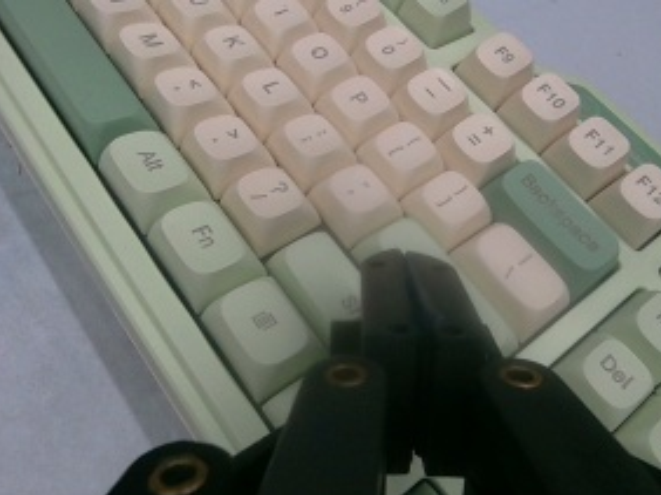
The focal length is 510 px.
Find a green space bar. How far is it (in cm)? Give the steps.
Location: (101, 111)
Edges: (41, 86), (97, 47)
Span in pixels = sqrt((97 - 41)^2 + (86 - 47)^2) = 68 px
Actual span ≈ 1.7 cm
Depth = focal length * actual span / span in pixels = 510 * 1.7 / 68 = 12.8 cm
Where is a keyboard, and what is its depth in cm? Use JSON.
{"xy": [266, 139], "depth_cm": 12.9}
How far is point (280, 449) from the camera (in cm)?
5.9
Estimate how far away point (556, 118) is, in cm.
14.0
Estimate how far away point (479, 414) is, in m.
0.07
